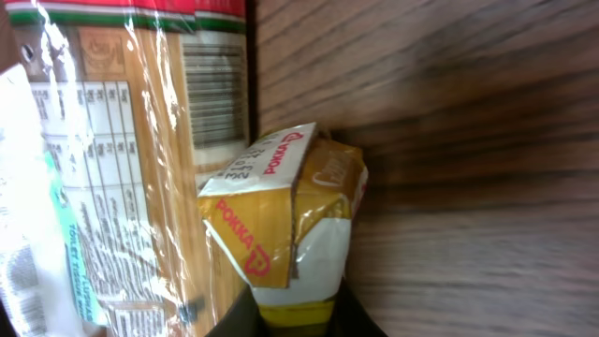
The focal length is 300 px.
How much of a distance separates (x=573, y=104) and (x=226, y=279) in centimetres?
12.9

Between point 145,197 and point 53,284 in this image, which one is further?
point 53,284

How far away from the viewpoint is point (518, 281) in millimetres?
98

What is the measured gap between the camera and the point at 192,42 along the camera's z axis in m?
0.097

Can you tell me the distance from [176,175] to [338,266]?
66 millimetres

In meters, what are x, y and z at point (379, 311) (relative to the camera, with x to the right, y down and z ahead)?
(0.035, 0.060, 0.126)

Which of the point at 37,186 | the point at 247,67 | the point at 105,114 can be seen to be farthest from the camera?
the point at 37,186

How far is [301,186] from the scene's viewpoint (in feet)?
0.230

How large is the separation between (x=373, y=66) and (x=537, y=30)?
4.4 centimetres

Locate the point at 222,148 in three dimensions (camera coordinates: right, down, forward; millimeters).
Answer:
(-27, -7, 112)

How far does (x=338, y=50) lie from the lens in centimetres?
10.6

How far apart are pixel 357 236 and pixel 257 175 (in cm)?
6.0

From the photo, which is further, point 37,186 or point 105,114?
point 37,186

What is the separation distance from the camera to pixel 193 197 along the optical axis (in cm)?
10.9

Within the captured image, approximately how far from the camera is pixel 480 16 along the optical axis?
3.34 inches

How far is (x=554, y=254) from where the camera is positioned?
0.092m

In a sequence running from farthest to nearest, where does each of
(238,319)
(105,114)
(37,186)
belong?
(37,186) > (105,114) > (238,319)

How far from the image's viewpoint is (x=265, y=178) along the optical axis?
76 mm

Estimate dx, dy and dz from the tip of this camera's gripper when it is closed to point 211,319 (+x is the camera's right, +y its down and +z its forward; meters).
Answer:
(-0.034, 0.027, 0.028)

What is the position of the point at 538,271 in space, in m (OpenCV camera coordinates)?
(0.076, 0.033, 0.095)

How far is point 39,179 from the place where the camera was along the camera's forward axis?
189mm

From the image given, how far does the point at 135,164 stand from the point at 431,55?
10.0 centimetres

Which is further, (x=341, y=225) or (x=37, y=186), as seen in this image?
(x=37, y=186)

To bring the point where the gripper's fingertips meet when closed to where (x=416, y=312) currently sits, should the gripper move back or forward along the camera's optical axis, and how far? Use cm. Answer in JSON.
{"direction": "forward", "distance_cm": 2.4}

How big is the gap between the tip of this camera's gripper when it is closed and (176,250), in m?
0.046

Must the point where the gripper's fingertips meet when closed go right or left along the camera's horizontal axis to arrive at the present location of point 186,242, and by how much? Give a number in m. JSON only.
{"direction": "left", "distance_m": 0.040}

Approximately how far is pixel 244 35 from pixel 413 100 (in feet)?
0.215
